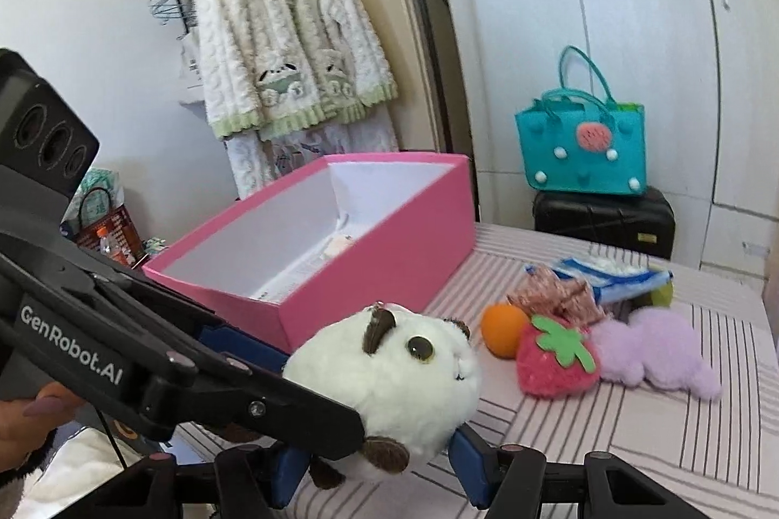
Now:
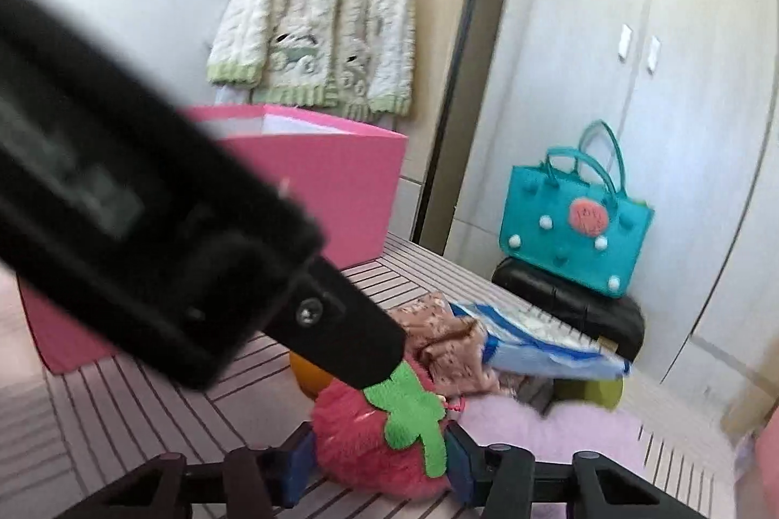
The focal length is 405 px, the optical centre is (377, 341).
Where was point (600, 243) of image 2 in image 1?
[611, 154]
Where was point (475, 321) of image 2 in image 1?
[583, 280]
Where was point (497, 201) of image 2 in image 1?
[509, 144]
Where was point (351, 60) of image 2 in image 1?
[330, 69]
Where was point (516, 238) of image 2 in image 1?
[541, 174]
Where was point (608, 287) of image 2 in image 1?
[631, 189]
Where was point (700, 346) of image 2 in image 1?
[724, 208]
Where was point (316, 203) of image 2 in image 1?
[436, 232]
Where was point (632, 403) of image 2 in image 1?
[683, 295]
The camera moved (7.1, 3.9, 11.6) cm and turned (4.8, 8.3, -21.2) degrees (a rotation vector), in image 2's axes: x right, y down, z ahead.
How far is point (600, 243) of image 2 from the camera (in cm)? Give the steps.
Same point in image 1: (611, 154)
Lens distortion: too large to triangulate
Depth by eye ≈ 68.6 cm
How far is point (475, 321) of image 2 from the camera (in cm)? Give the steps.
Same point in image 1: (583, 280)
Lens distortion: too large to triangulate
Depth by eye ≈ 17.3 cm
